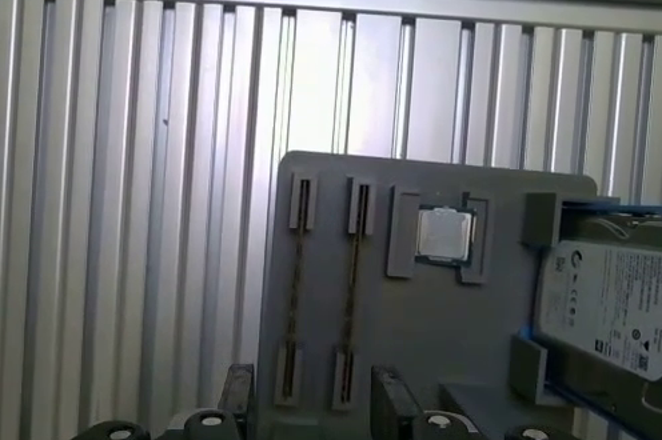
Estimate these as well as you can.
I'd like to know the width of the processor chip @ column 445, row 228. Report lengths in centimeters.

around 3.3 cm

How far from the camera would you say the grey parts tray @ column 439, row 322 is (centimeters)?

around 34.2 cm

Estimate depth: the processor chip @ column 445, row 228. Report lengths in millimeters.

around 331 mm

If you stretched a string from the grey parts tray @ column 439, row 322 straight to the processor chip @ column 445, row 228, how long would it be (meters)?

around 0.062 m

